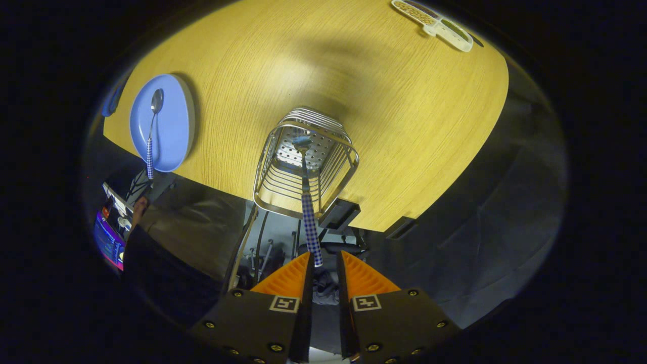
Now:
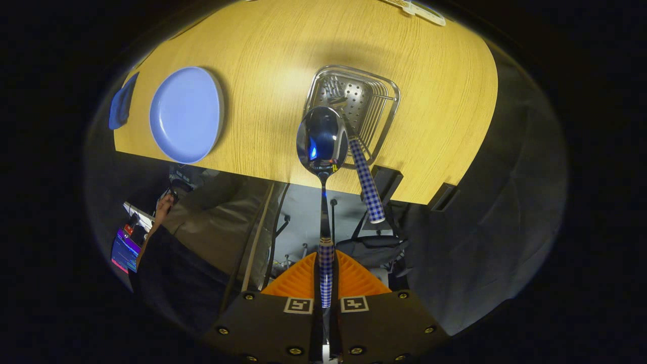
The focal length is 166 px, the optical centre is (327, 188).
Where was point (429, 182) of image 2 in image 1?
[388, 215]
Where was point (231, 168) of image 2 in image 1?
[200, 179]
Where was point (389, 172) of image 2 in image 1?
[348, 204]
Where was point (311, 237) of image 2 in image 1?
[277, 234]
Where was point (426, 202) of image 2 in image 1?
[383, 230]
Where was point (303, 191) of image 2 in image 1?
hidden
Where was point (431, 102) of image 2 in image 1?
[407, 144]
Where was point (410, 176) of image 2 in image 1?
[369, 209]
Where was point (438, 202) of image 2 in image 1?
[394, 232]
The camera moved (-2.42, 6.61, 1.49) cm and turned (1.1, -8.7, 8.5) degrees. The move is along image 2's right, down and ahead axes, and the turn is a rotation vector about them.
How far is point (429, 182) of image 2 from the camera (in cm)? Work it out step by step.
In image 1: (388, 215)
Lens distortion: too large to triangulate
Depth: about 31.0 cm
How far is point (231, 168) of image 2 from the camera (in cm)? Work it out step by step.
In image 1: (200, 179)
Lens distortion: too large to triangulate
Depth: about 28.2 cm
